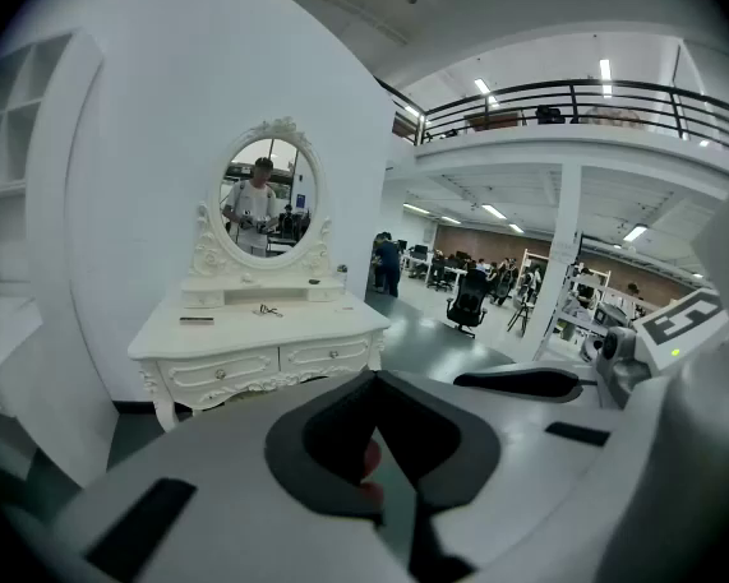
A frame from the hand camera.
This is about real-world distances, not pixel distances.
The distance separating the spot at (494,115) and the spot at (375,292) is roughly 3.73m.
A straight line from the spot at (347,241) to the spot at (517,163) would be 2.35m long.
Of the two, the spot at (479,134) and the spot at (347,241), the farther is the spot at (479,134).
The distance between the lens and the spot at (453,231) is 5.03m.
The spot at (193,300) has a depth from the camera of 0.63m.
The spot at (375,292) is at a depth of 3.86m.
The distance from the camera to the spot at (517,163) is 1.65m.
